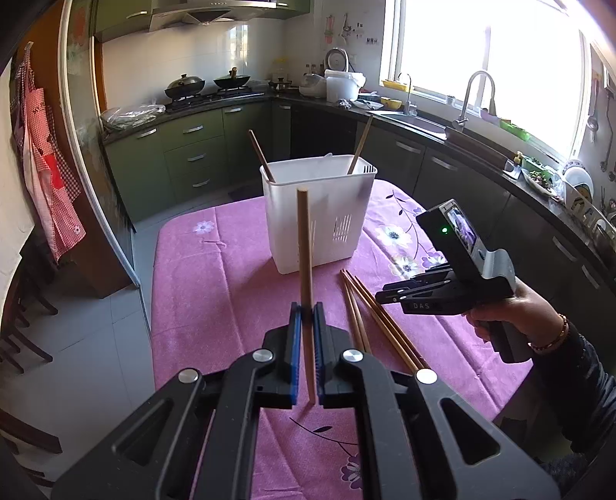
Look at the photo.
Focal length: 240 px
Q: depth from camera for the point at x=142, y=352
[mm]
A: approx. 886 mm
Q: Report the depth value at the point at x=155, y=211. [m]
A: approx. 1.547 m
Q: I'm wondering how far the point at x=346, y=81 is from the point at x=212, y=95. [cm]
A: approx. 109.2 cm
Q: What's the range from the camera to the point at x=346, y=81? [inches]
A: approx. 44.2 in
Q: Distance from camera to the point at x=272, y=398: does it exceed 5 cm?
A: yep
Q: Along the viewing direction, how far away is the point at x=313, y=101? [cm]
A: approx. 125.1 cm
